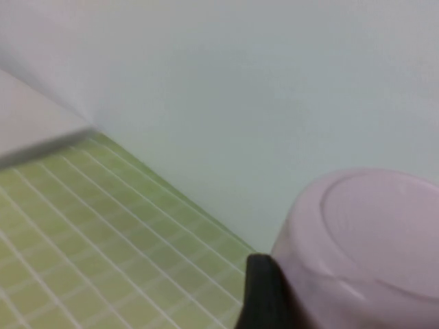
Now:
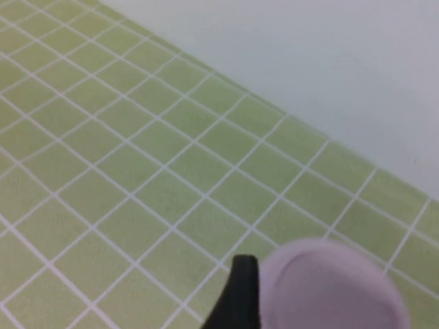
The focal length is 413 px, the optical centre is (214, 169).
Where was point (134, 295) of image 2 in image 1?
out of view
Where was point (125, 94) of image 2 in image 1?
[168, 239]
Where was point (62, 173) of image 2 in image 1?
[119, 294]
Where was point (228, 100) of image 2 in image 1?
[242, 254]
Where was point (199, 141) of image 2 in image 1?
[220, 283]
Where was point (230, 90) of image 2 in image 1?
[244, 246]
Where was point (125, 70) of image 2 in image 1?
[169, 220]
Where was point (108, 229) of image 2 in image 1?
out of view
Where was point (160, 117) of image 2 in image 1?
[192, 260]
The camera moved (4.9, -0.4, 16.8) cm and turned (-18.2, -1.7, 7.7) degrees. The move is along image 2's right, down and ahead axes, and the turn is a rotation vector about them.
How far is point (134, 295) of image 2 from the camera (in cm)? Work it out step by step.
Same point in image 1: out of view, so can't triangulate
Depth by eye ≈ 31.6 cm
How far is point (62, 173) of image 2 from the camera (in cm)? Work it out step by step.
Same point in image 1: (119, 294)
Lens distortion: small
Without the rotation = (119, 294) rotated by (18.2, 1.7, -7.7) degrees = (144, 169)
Shift in x = 144 − 62 = 82 px
Pixels from centre = 144 − 214 = -70 px
Depth = (focal length × move right − pixels from centre × move ahead) / shift = (413 × 4.9 − (-70) × 16.8) / 82 = (2023.7 − (-1176)) / 82 = 3199.7 / 82 = 39.0 cm
